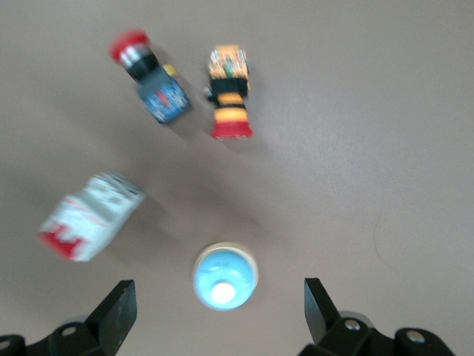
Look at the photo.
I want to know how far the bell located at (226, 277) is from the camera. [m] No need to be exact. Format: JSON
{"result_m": 0.27}
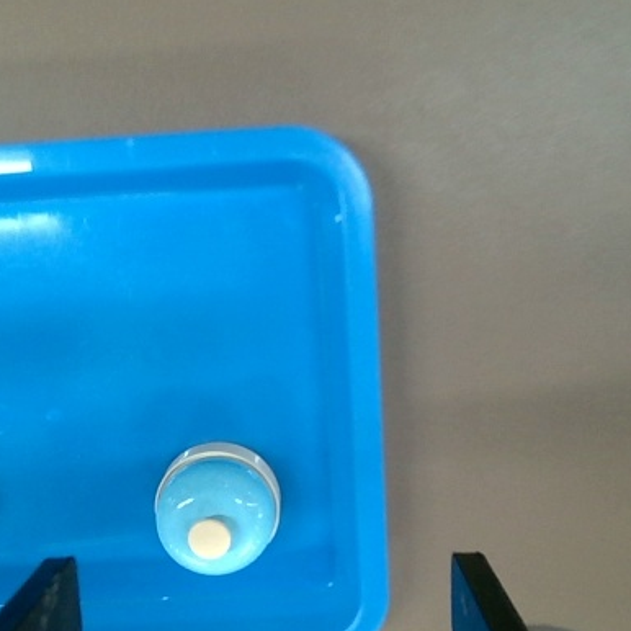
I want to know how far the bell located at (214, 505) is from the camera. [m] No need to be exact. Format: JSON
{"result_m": 0.30}
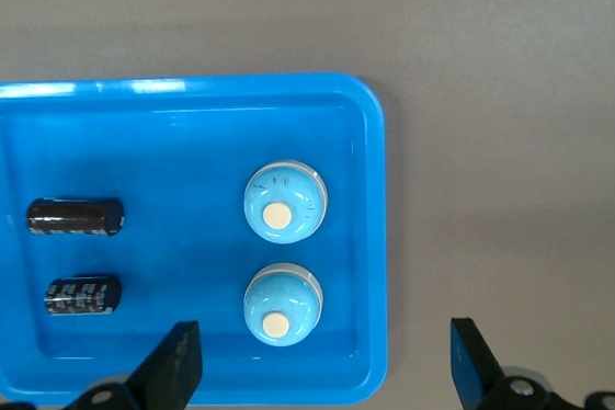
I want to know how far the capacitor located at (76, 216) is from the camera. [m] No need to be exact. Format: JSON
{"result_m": 0.32}
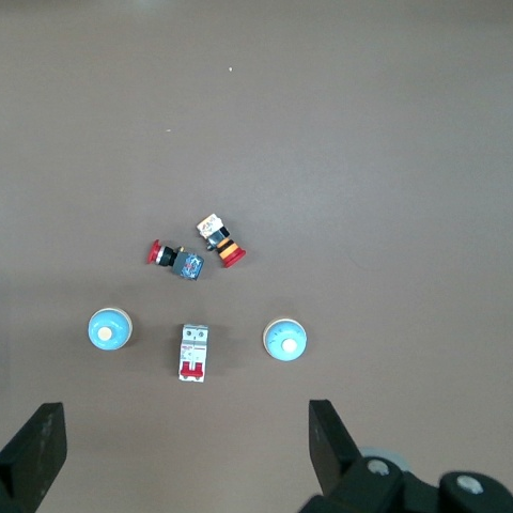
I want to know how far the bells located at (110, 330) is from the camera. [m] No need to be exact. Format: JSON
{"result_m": 0.59}
